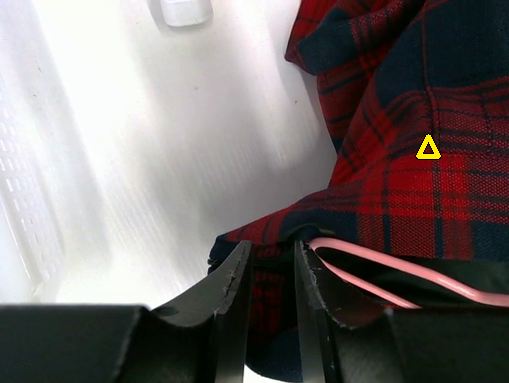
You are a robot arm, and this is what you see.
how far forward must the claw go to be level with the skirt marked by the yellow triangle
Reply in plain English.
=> Along the tool axis, the skirt marked by the yellow triangle sits beyond the tool tip by 2.5 centimeters.
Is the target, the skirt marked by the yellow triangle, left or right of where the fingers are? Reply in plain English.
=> The skirt marked by the yellow triangle lies to the gripper's right.
